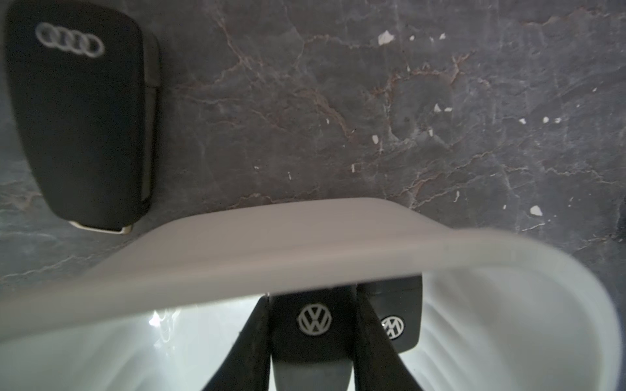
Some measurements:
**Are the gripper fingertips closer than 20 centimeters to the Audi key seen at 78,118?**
Yes

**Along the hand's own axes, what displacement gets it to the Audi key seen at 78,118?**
7.2 centimeters to the left, 7.5 centimeters up and 0.7 centimeters forward

